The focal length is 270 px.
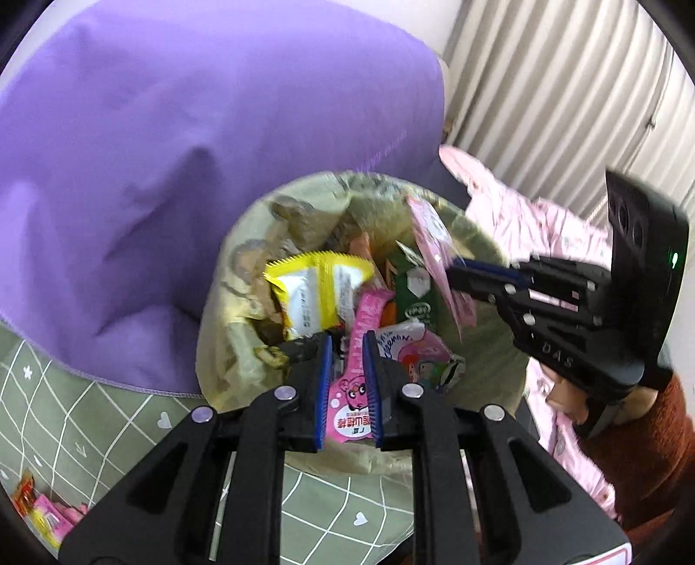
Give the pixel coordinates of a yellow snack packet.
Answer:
[317, 286]

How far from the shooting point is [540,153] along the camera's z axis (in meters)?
1.413

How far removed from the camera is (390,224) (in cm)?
18.8

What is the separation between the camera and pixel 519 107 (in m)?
1.301

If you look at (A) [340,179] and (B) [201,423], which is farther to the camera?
(A) [340,179]

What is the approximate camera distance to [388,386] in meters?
0.083

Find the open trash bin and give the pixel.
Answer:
[217,348]

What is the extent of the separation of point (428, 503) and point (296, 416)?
0.045 m

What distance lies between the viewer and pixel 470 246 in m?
0.199

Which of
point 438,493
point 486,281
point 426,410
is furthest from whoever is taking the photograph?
point 486,281

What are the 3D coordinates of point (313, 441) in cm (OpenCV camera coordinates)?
(-0.8, 4.4, 6.3)

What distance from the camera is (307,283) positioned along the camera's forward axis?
0.166 meters

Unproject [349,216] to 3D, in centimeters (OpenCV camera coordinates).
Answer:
(0.5, -4.6, 18.6)

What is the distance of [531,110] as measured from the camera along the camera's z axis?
125.5 centimetres

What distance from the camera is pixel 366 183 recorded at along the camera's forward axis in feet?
0.593

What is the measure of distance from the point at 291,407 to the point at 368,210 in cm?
14.6

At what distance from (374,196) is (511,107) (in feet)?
6.721

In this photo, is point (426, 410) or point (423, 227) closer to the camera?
point (426, 410)

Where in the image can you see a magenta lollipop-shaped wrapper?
(356, 383)

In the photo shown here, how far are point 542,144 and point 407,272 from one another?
6.844ft
